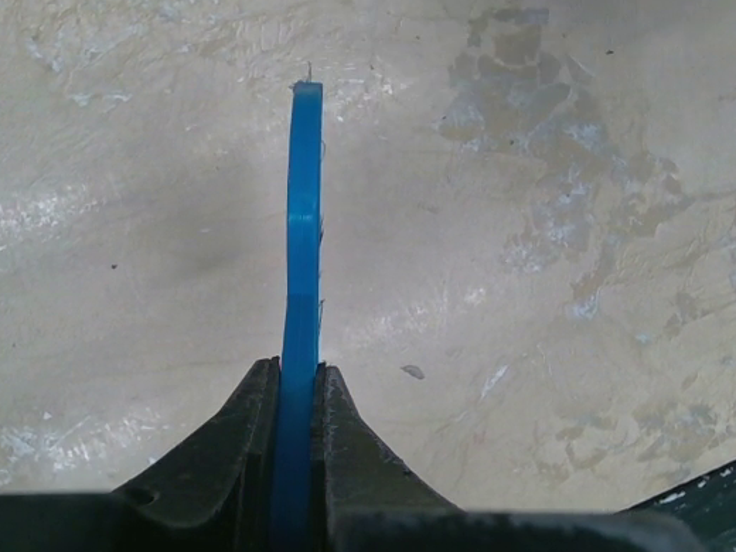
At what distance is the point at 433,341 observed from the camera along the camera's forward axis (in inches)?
13.65

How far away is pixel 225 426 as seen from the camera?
0.099 meters

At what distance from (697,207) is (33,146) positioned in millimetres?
376

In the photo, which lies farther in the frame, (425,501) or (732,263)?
(732,263)

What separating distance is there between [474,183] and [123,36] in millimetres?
195

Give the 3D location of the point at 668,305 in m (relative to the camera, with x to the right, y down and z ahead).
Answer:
(0.187, 0.018, 0.389)

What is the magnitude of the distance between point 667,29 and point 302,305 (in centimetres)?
32.2

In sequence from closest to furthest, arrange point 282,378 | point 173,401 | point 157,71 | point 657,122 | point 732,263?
1. point 282,378
2. point 157,71
3. point 173,401
4. point 657,122
5. point 732,263

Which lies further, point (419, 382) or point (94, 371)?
point (419, 382)

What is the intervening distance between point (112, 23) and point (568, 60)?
0.242m

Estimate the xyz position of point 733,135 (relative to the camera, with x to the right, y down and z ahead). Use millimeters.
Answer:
(224, -87, 385)

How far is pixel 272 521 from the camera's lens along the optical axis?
0.332 ft

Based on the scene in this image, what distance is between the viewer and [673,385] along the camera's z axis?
0.399m

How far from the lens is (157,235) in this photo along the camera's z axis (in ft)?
0.971

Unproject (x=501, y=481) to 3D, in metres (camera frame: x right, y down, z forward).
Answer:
(0.080, 0.125, 0.373)

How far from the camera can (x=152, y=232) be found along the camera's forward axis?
295 millimetres

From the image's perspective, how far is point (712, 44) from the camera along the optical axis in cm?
37.2

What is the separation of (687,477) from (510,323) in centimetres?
17.5

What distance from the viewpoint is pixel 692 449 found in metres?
0.411

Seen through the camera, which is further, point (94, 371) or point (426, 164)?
point (426, 164)

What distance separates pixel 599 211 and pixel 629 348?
89mm

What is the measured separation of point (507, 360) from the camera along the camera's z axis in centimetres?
36.2

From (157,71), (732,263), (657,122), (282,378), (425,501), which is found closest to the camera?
(425,501)
